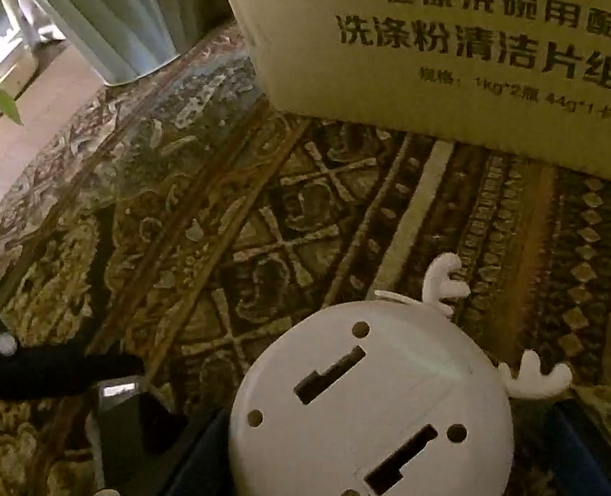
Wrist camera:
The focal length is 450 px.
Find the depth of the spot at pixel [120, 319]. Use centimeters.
17cm.
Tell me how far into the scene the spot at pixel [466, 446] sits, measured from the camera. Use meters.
0.08m.
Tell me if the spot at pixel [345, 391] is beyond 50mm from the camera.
Yes.
